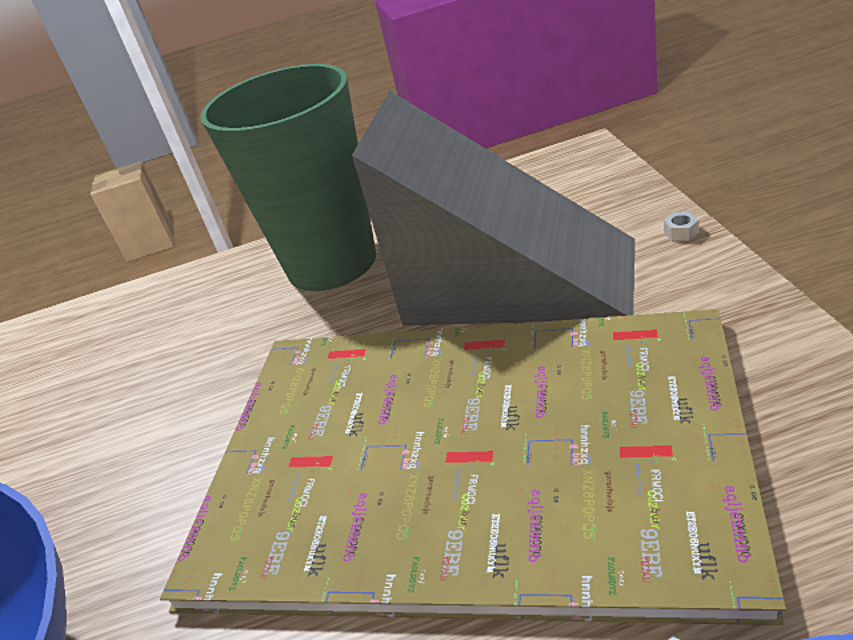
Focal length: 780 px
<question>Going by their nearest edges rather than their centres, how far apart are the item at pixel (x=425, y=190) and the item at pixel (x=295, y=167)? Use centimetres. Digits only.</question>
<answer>2</answer>
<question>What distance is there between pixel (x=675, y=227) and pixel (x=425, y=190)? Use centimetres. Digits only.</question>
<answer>15</answer>
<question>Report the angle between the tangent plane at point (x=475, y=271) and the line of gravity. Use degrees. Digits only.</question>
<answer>0</answer>
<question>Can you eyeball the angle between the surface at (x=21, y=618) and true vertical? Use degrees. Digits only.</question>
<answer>49</answer>
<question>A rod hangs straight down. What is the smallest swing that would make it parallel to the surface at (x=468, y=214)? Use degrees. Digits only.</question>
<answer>50</answer>
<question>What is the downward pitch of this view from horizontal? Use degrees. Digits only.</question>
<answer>37</answer>
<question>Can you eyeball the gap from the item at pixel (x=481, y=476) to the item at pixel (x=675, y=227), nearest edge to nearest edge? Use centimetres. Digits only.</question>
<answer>7</answer>
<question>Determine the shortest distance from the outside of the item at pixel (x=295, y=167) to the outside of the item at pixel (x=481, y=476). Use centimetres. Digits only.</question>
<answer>5</answer>
